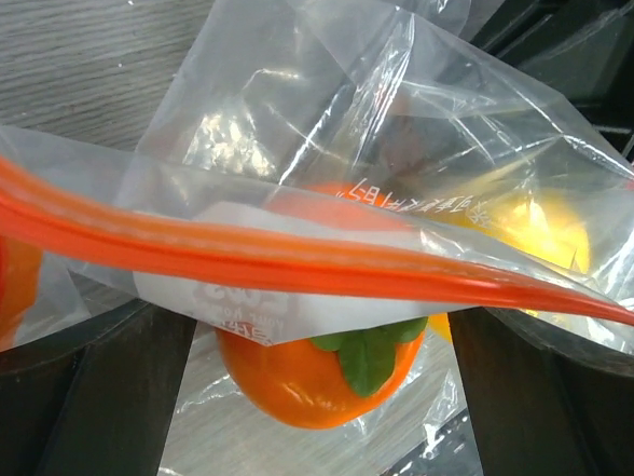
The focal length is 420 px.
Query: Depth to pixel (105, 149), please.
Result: The estimated depth of pixel (105, 149) from the camera is 14.6 cm.
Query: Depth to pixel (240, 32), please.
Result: The estimated depth of pixel (240, 32) from the camera is 16.2 cm.
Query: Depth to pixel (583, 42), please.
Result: The estimated depth of pixel (583, 42) from the camera is 12.6 cm.
